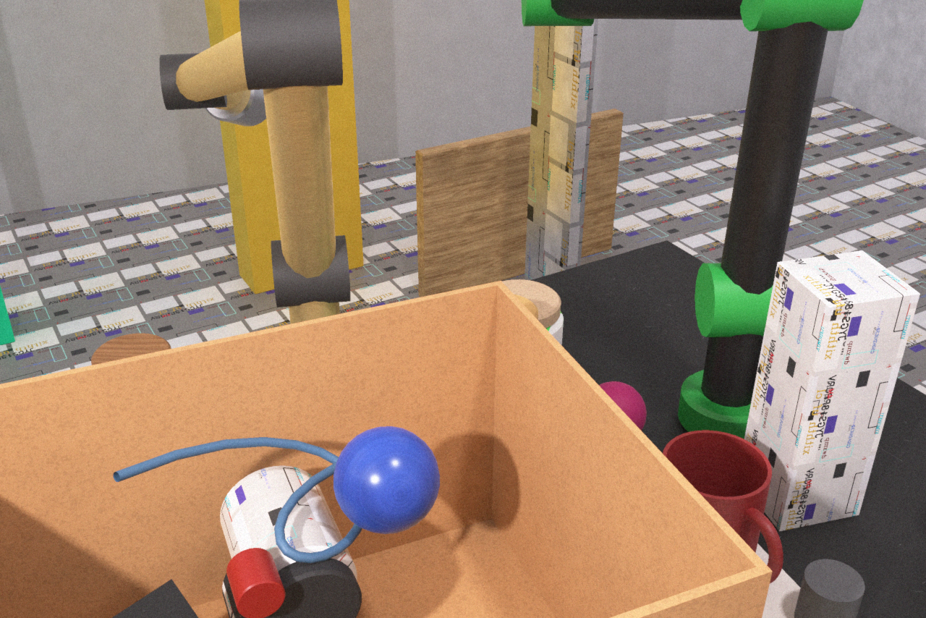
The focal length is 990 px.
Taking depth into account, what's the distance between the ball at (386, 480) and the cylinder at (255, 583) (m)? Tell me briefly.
Looks like 0.091 m.

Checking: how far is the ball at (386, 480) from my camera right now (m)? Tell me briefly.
0.566 m.

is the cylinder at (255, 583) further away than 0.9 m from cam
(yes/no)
No.

